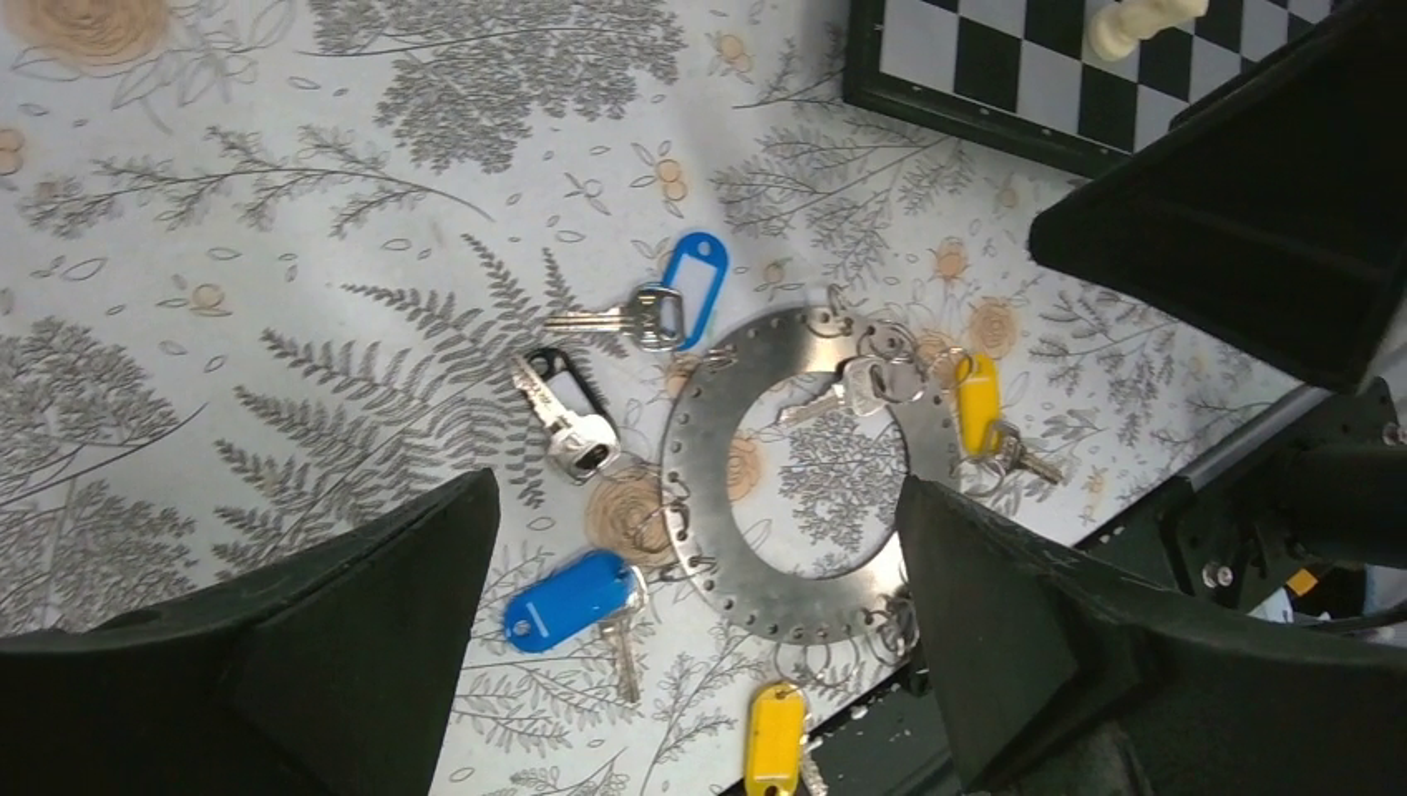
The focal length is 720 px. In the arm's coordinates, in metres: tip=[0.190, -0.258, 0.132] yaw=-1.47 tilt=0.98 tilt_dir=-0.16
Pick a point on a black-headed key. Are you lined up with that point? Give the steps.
Black-headed key: at (556, 413)
Where the gripper would land if lowered straight down: (580, 473)
Offset right in the picture ≈ -0.009 m
Offset up in the picture ≈ 0.021 m
Picture right, in the arm's axes = (cos(yaw), sin(yaw)) = (cos(-1.47), sin(-1.47)) = (0.101, -0.995)
Picture up, in the arm's axes = (-sin(yaw), cos(yaw)) = (0.995, 0.101)
Move = offset right × picture right + offset up × picture up = -0.009 × (0.101, -0.995) + 0.021 × (0.995, 0.101) = (0.020, 0.011) m
New position = tip + move = (0.190, -0.258) + (0.020, 0.011) = (0.210, -0.247) m
Distance to move = √(0.020² + 0.011²) = 0.023 m
Lined up (within 0.02 m)? 0.023 ≥ 0.02, so no
